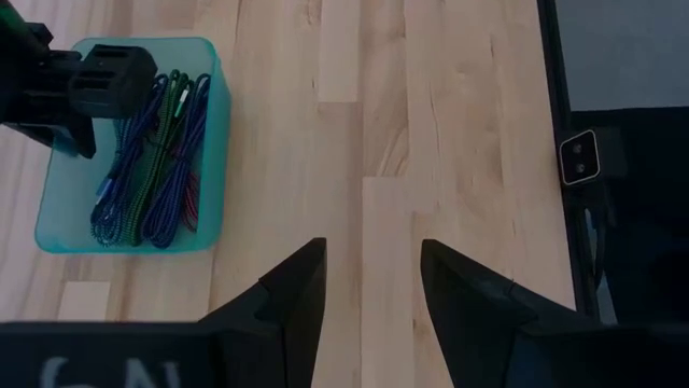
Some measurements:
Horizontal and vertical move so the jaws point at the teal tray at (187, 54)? Move 16.5 cm left and 7.1 cm up.
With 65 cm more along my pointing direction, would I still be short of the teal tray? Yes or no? No.
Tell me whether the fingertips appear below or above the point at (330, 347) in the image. In the image, the fingertips are above the point at (330, 347).
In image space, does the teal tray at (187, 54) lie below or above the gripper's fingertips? In the photo, the teal tray at (187, 54) is above the gripper's fingertips.
